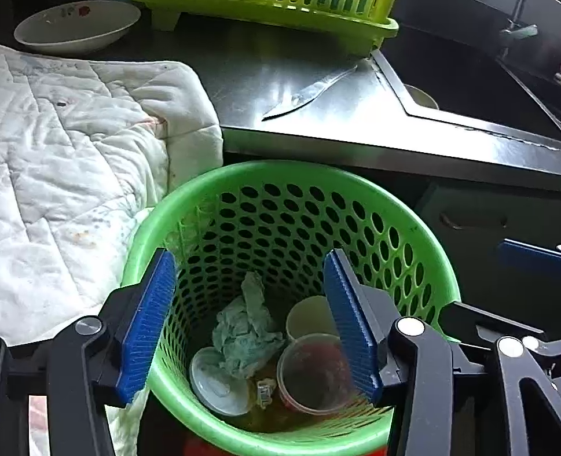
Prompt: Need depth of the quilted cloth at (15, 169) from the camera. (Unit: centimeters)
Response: 21.9 centimeters

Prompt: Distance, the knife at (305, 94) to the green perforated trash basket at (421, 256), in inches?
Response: 8.4 inches

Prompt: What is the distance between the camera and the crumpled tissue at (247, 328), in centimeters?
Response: 40.0 centimeters

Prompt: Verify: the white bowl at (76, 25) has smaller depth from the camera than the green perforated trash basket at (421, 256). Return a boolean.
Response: false

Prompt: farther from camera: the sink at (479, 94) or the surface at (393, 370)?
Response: the sink at (479, 94)

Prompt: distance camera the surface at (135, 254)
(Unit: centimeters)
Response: 24.7 centimeters

